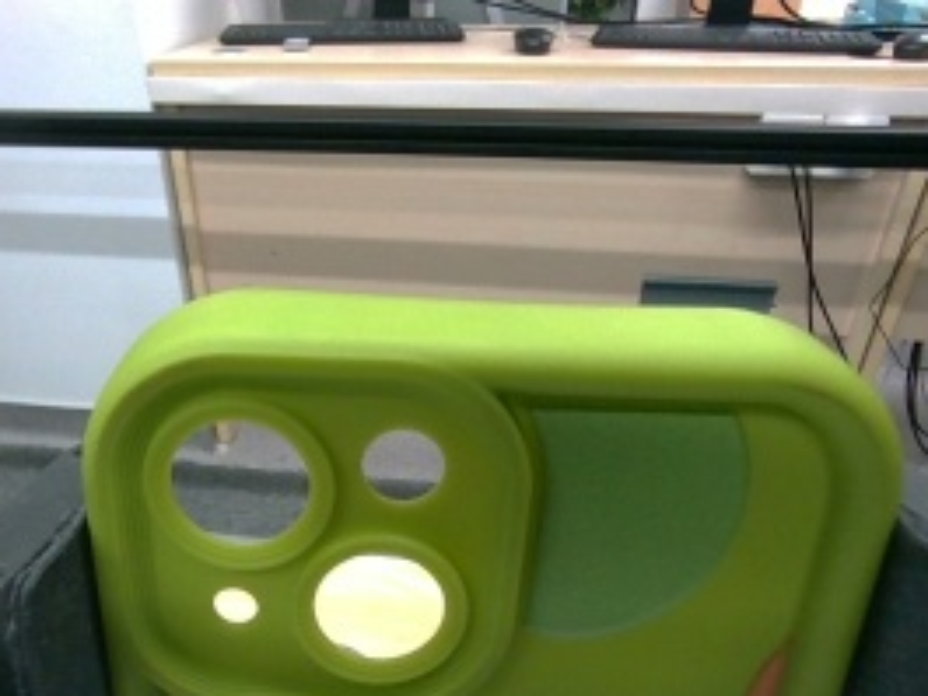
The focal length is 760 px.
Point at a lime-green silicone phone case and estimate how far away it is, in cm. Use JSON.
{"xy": [646, 533], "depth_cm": 7.5}
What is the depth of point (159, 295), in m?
1.423
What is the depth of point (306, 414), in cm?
7.1
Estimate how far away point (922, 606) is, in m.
0.074
